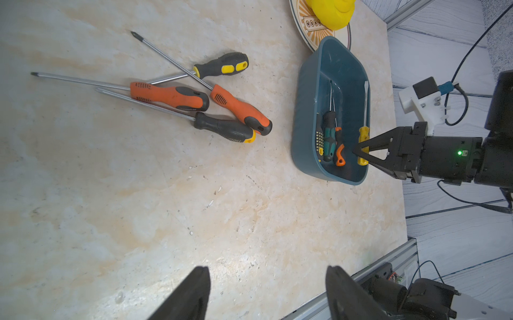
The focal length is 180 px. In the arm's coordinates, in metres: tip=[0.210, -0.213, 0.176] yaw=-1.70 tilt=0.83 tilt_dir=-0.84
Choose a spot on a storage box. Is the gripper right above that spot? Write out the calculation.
Storage box: at (302, 124)
Where the gripper would land: (188, 225)
Error right in the picture ~ 0.170 m
Error up in the picture ~ 0.144 m
Picture right, in the arm's axes = (cos(yaw), sin(yaw)) = (cos(-1.70), sin(-1.70)) = (-0.129, -0.992)
Picture up, in the arm's axes = (-sin(yaw), cos(yaw)) = (0.992, -0.129)
Move = error right * picture right + error up * picture up = 0.170 * (-0.129, -0.992) + 0.144 * (0.992, -0.129) = (0.121, -0.187) m
Target = tip + move = (0.210, -0.213) + (0.121, -0.187) = (0.331, -0.400) m
Length of the move = sqrt(0.121**2 + (-0.187)**2) = 0.223 m
Lined up (within 0.02 m)? 0.223 >= 0.02, so no
